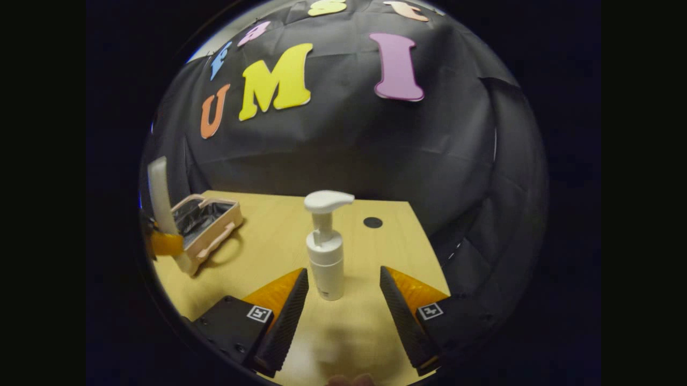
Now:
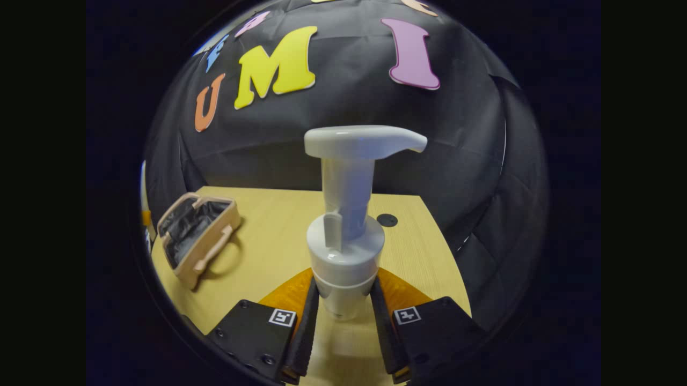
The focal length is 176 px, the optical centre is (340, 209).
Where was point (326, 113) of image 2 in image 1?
[320, 127]
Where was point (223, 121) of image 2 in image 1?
[228, 131]
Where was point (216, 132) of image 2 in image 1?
[221, 140]
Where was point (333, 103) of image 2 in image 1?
[326, 117]
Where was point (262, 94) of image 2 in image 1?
[264, 108]
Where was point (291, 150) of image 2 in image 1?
[289, 160]
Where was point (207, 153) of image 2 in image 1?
[213, 160]
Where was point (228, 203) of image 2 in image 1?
[232, 204]
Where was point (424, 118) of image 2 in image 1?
[409, 129]
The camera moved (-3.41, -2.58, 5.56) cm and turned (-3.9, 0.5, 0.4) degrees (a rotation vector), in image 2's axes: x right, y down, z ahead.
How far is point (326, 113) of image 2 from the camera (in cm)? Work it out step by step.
In image 1: (320, 127)
Lens distortion: too large to triangulate
Estimated depth: about 47.4 cm
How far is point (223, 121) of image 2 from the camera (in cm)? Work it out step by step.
In image 1: (228, 131)
Lens distortion: too large to triangulate
Estimated depth: about 51.1 cm
